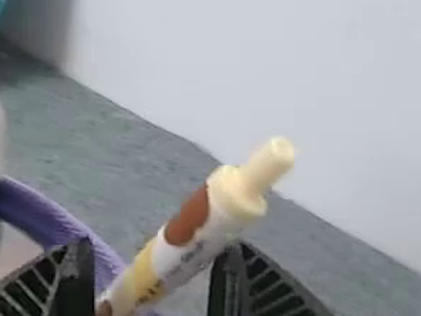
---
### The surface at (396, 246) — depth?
517 mm

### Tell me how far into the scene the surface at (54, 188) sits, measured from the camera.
490 mm

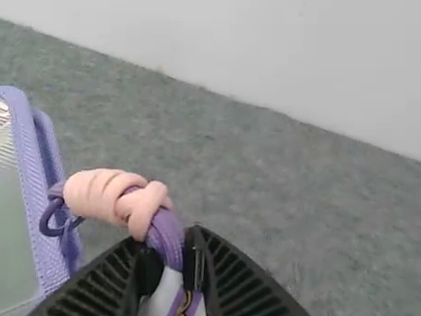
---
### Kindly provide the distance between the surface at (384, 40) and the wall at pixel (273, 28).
119 mm

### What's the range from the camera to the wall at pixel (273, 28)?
458 mm

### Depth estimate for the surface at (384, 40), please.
451 mm

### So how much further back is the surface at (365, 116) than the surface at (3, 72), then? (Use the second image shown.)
92 mm

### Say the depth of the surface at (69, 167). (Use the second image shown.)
349 mm

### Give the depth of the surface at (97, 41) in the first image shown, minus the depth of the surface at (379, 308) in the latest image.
294 mm

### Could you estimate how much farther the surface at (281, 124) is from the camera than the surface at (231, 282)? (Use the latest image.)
404 mm

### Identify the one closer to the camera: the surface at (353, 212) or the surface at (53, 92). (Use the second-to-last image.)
The surface at (353, 212)

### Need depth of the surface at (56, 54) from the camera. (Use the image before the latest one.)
671 mm

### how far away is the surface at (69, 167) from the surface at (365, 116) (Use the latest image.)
350 mm

